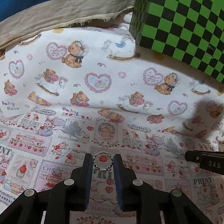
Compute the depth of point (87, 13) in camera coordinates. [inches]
Maybe 5.5 in.
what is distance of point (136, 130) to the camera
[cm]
I'd say 22.2 cm.
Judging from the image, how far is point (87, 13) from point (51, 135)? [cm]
Straight line: 18.6 cm.
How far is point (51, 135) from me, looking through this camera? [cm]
Maybe 18.1 cm.
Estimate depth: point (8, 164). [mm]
Roughly 128 mm from the viewpoint.
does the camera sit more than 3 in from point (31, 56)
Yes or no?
Yes.
